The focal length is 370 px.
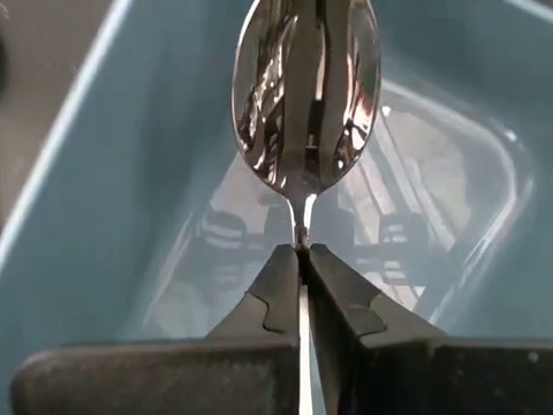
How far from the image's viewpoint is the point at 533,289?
0.13 meters

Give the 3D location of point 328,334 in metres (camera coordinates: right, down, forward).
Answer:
(0.011, 0.027, 0.079)

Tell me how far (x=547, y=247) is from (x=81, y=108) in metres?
0.15

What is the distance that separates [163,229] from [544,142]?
15.2 cm

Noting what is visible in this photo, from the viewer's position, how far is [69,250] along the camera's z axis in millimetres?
98

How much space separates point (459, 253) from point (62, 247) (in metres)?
0.14

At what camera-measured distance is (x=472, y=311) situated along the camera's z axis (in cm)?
14.6

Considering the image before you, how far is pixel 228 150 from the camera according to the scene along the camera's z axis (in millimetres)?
151

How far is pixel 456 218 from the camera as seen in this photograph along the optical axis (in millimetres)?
150

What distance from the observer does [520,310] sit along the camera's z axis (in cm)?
12.9

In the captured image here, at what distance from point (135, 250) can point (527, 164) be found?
15.3cm

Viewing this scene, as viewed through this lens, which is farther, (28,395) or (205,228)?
(205,228)

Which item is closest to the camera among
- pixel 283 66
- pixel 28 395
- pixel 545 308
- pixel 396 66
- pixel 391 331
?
pixel 28 395

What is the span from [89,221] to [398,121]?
0.378ft

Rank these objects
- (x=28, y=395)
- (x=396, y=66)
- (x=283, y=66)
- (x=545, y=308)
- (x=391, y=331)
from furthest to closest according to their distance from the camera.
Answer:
(x=396, y=66)
(x=545, y=308)
(x=283, y=66)
(x=391, y=331)
(x=28, y=395)

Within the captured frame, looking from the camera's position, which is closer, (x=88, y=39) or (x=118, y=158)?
(x=118, y=158)

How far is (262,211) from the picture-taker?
0.15m

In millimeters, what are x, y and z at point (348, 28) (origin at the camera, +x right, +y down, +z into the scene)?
(18, -46, 96)

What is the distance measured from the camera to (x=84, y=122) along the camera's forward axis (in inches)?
3.11

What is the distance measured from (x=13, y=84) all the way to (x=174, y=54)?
0.365ft

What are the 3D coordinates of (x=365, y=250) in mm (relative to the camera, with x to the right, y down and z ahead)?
(35, 17, 150)

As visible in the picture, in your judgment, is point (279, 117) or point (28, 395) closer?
point (28, 395)

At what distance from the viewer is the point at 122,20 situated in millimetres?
74
